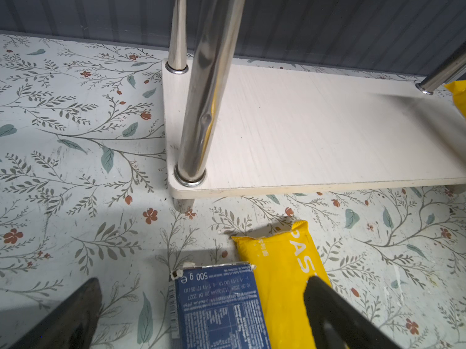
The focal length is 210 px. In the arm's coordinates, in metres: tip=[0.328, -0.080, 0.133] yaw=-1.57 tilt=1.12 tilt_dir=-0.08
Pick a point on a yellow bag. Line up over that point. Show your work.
Yellow bag: at (282, 273)
Going straight down, the gripper lands at: (184, 307)
Gap right in the picture ≈ 0.092 m
Gap up in the picture ≈ 0.028 m
Picture right, in the arm's axes = (cos(yaw), sin(yaw)) = (cos(-1.57), sin(-1.57)) = (0.001, -1.000)
Picture up, in the arm's axes = (-sin(yaw), cos(yaw)) = (1.000, 0.001)
Move = gap right · picture right + gap up · picture up = 0.092 · (0.001, -1.000) + 0.028 · (1.000, 0.001) = (0.028, -0.092) m
Target = tip + move = (0.328, -0.080) + (0.028, -0.092) = (0.356, -0.172) m
Length of the move = √(0.028² + (-0.092)²) = 0.096 m
Lined up before moving (within 0.02 m)? 0.096 ≥ 0.02, so no
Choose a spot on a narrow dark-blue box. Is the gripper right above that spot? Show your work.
Narrow dark-blue box: at (220, 312)
Going straight down, the gripper lands at: (184, 307)
Gap right in the picture ≈ 0.029 m
Gap up in the picture ≈ -0.002 m
Picture right, in the arm's axes = (cos(yaw), sin(yaw)) = (cos(-1.57), sin(-1.57)) = (0.001, -1.000)
Picture up, in the arm's axes = (-sin(yaw), cos(yaw)) = (1.000, 0.001)
Move = gap right · picture right + gap up · picture up = 0.029 · (0.001, -1.000) + (-0.002) · (1.000, 0.001) = (-0.002, -0.029) m
Target = tip + move = (0.328, -0.080) + (-0.002, -0.029) = (0.326, -0.109) m
Length of the move = √((-0.002)² + (-0.029)²) = 0.029 m
Lined up (within 0.02 m)? 0.029 ≥ 0.02, so no
